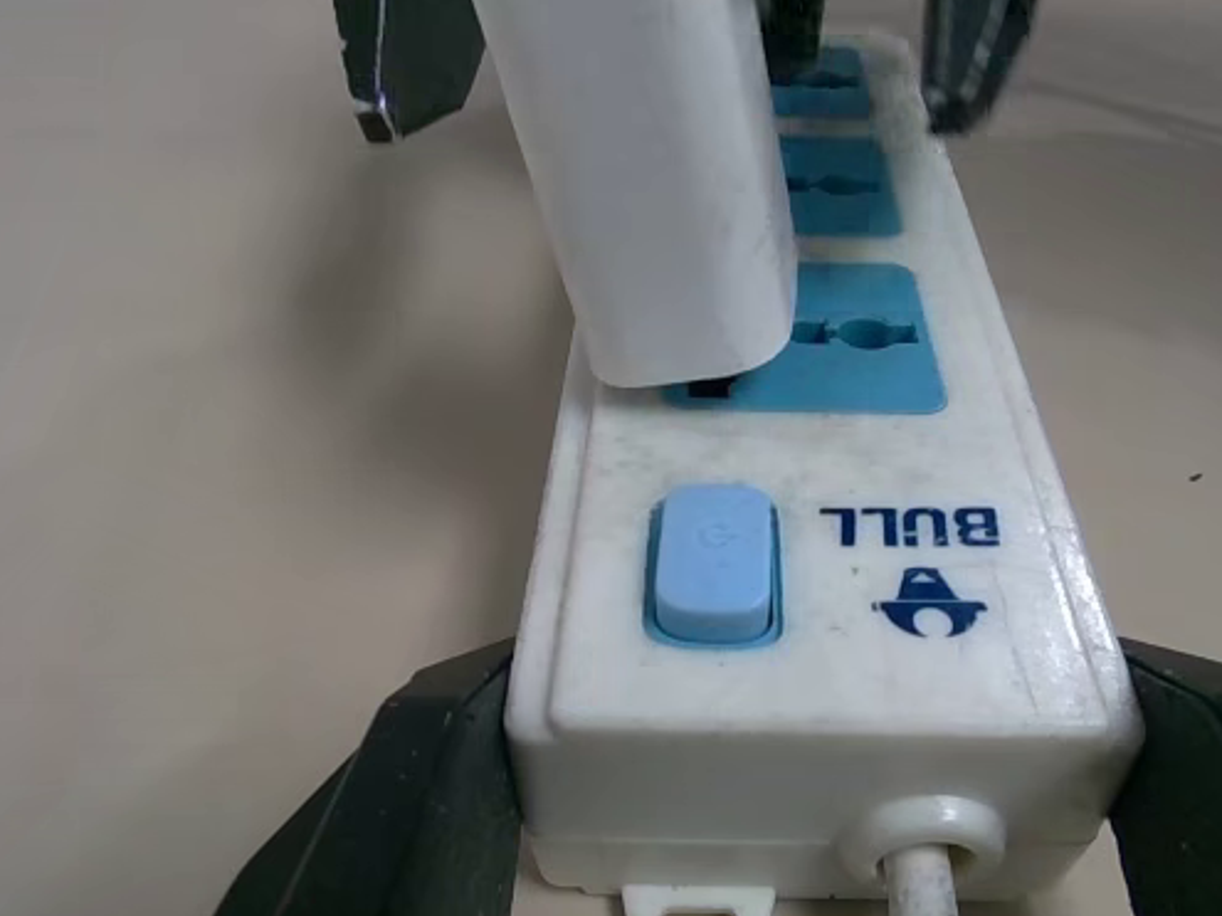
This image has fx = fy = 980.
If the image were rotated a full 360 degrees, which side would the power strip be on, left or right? right
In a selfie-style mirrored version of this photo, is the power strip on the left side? yes
